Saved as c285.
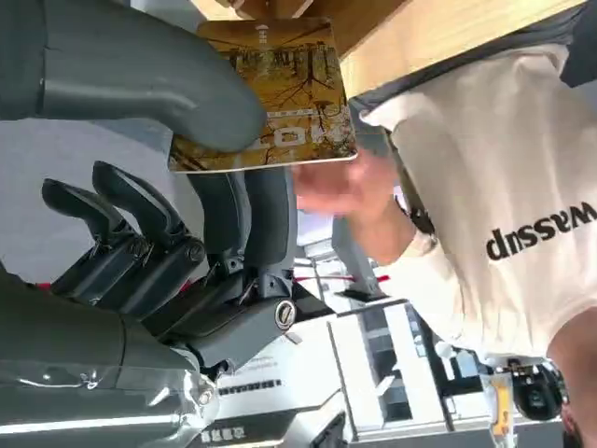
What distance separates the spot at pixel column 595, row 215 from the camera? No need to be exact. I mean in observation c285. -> 56cm
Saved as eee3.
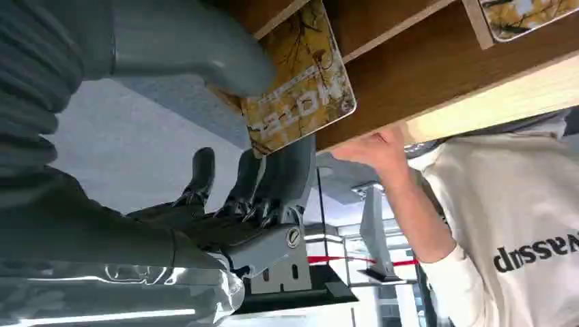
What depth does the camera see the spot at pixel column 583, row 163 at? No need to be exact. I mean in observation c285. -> 58cm
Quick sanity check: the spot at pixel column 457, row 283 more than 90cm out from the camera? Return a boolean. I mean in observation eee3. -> false
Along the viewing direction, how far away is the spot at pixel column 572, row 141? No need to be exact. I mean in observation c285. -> 59cm
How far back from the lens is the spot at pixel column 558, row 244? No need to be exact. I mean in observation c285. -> 58cm
